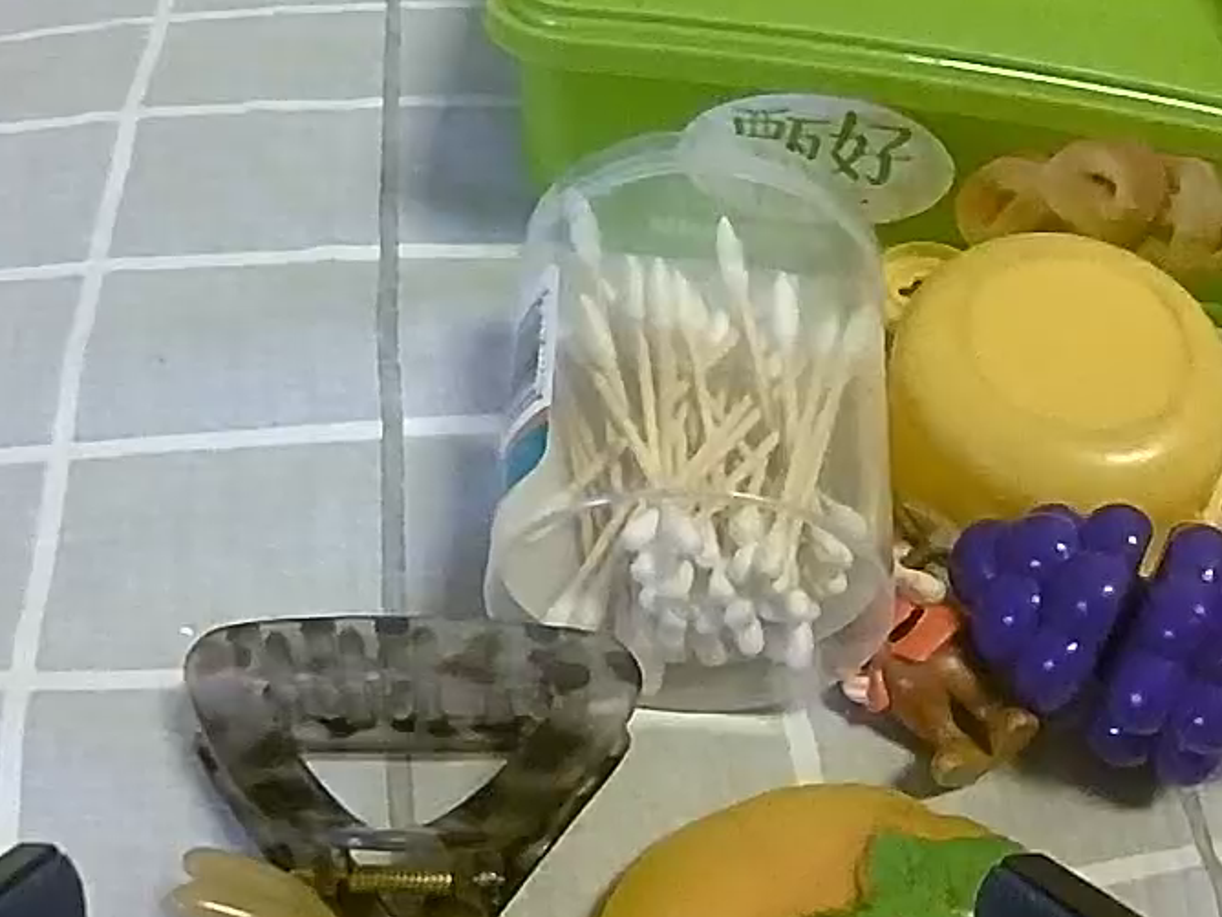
toward the empty green box at (981, 10), the camera-relative depth direction for the cotton swab jar at (688, 467): farther
Centring the empty green box at (981, 10) horizontally in the photo means moving it to the left.
Left/right direction to push the empty green box at (981, 10) to the cotton swab jar at (688, 467): left.
